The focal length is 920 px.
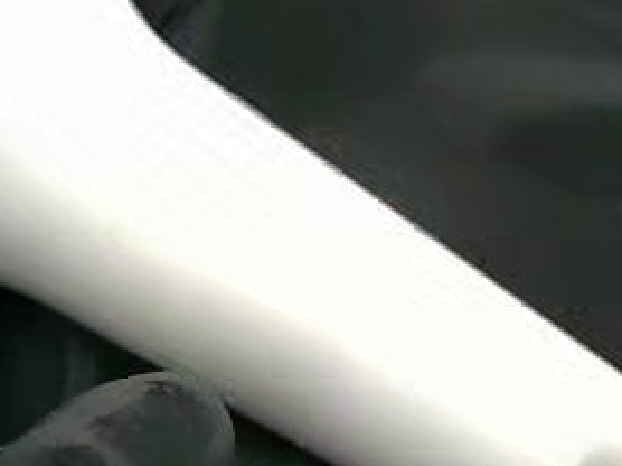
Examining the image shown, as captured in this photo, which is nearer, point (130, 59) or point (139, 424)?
point (139, 424)

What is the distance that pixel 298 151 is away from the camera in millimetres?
144

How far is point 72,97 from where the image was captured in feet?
0.393

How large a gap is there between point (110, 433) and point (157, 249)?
0.052m

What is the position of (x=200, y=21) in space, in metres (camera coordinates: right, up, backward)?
(-0.022, 0.043, -0.197)

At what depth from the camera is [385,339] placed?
0.133 metres

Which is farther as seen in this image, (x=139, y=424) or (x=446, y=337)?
(x=446, y=337)

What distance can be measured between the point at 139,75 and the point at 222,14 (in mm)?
81

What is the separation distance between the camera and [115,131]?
0.403 feet

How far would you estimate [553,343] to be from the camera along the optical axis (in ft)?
0.478

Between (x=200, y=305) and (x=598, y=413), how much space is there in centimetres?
6.5

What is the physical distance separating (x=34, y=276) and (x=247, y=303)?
29 millimetres

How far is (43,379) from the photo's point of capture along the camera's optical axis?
131mm

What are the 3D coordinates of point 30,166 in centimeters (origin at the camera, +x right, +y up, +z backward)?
(-3.5, 0.8, -12.0)

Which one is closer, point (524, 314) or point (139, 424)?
point (139, 424)

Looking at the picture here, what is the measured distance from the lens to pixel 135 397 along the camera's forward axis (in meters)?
0.089

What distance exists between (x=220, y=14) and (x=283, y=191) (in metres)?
0.083

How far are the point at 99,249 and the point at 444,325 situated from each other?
0.165 feet

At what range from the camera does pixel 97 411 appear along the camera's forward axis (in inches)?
3.30

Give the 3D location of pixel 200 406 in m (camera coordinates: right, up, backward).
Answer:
(-0.011, -0.018, -0.095)

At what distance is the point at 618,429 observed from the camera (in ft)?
0.460
